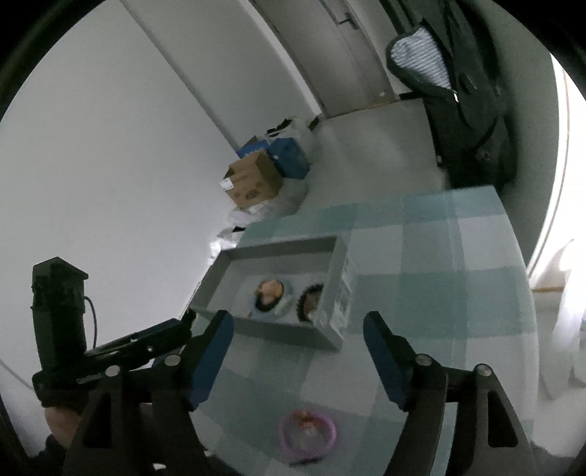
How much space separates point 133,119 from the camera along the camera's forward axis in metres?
0.727

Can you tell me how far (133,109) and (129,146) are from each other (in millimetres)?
213

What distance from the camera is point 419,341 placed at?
167 mm

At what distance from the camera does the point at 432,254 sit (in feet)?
0.706

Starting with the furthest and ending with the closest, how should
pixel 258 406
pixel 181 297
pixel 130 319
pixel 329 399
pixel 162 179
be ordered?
pixel 181 297 > pixel 162 179 > pixel 130 319 > pixel 258 406 > pixel 329 399

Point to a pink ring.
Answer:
(306, 432)

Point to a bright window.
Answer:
[564, 205]

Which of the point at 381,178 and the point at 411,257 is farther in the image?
the point at 381,178

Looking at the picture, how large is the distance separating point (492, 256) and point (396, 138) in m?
1.425

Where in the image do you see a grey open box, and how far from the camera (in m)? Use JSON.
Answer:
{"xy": [278, 326], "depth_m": 0.186}

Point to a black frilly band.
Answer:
[311, 298]

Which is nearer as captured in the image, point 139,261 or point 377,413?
point 377,413

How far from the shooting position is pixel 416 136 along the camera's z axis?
1.175 metres

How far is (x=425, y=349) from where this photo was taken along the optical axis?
0.160 metres

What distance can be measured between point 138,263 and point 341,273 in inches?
38.99

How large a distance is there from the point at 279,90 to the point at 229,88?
25.14 inches

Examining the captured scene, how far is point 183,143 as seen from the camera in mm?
990

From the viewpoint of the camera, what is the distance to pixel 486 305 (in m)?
0.148

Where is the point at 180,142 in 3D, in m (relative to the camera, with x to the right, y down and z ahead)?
(-0.629, -0.593, 0.975)

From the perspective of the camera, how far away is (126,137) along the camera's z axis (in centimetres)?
72.4

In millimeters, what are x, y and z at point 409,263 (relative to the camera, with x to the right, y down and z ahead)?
(120, 10, 225)
